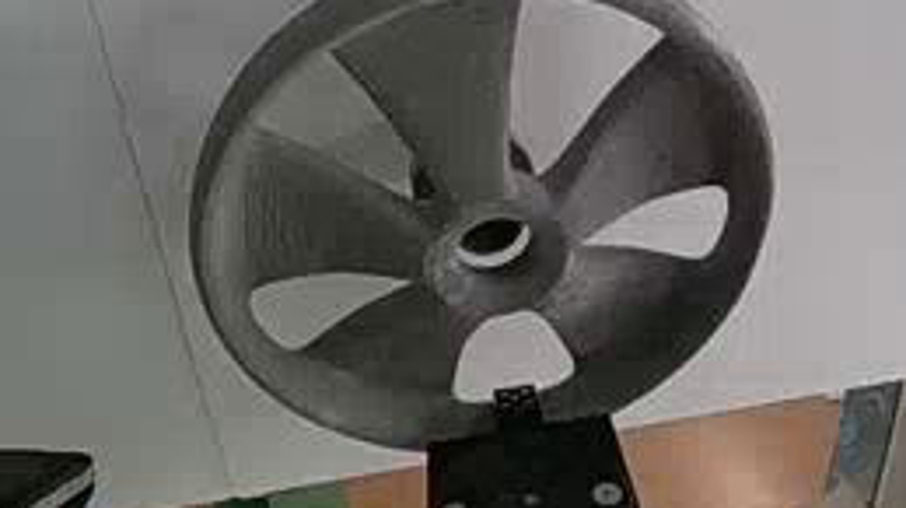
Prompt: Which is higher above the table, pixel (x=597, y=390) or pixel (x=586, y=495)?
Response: pixel (x=586, y=495)

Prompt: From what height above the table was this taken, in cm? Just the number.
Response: 43.3

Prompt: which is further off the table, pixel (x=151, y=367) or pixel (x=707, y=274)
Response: pixel (x=707, y=274)

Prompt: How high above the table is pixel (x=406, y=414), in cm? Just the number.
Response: 10.5

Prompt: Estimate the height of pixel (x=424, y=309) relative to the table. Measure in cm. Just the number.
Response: 9.4

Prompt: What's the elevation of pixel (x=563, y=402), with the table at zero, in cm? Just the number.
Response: 11.2

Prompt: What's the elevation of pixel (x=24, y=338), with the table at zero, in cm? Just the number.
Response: 0.0

